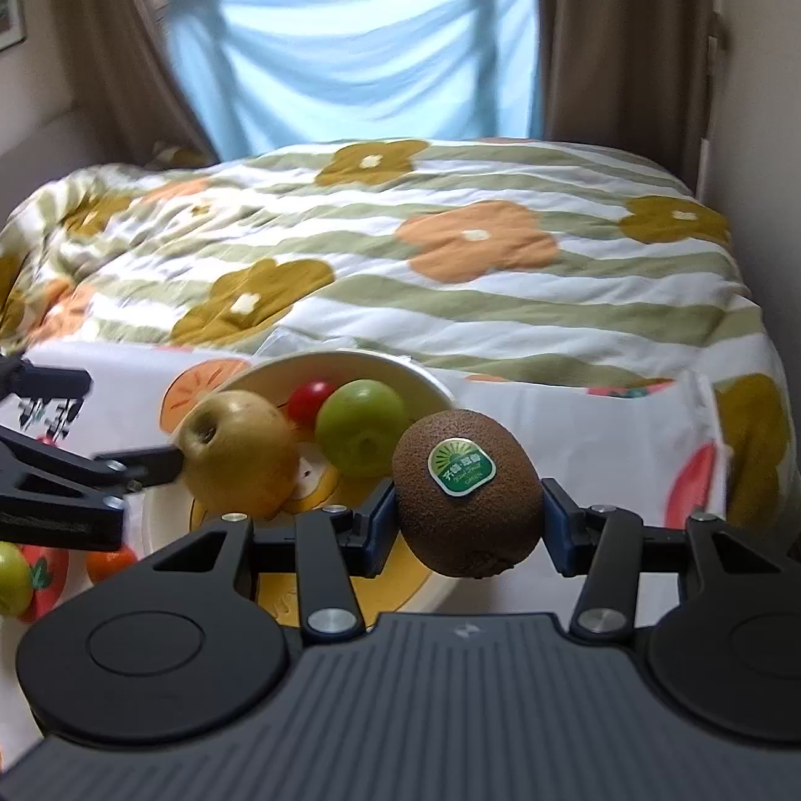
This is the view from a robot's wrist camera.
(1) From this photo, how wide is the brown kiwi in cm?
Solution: I'd put it at 4.0 cm.
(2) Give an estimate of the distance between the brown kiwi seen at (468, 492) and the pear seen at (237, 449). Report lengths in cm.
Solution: Roughly 14.5 cm in a straight line.
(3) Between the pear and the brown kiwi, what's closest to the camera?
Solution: The closer one is the brown kiwi.
